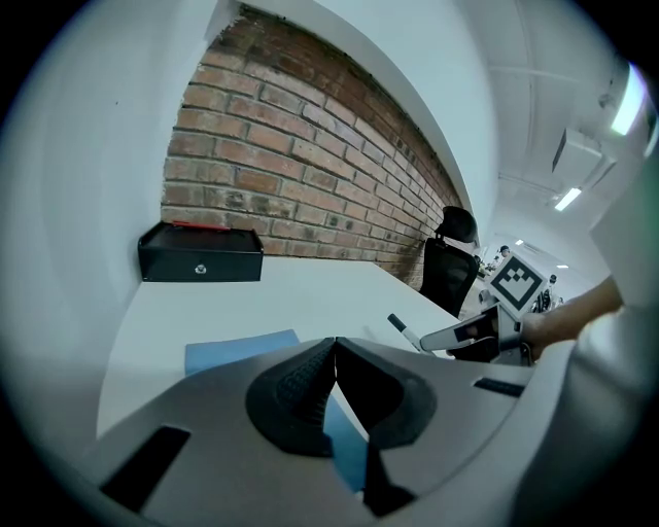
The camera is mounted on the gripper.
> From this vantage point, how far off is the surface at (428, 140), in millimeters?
The depth is 570 mm.
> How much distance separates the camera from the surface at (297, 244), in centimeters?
Roughly 50.8 cm from the viewpoint.
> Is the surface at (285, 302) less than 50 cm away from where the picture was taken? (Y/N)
Y
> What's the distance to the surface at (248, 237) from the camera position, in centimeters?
The depth is 36.3 cm.
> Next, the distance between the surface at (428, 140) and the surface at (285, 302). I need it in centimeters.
I'd say 91.7 cm.
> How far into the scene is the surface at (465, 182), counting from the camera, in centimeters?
Approximately 81.5 cm.
